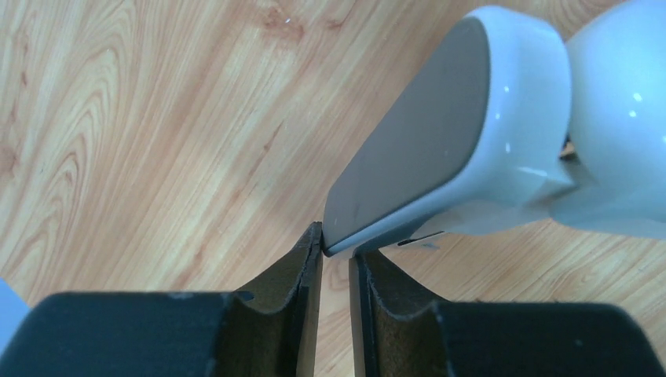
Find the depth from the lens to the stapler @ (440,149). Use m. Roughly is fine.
0.05 metres.

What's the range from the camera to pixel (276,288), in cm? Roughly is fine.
8 centimetres.

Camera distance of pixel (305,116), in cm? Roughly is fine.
Pixel (305,116) sits about 19 centimetres away.

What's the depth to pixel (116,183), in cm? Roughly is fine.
I'd say 24 centimetres.

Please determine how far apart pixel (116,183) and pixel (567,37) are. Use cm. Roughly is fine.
Looks like 28 centimetres.

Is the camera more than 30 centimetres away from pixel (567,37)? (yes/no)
No.

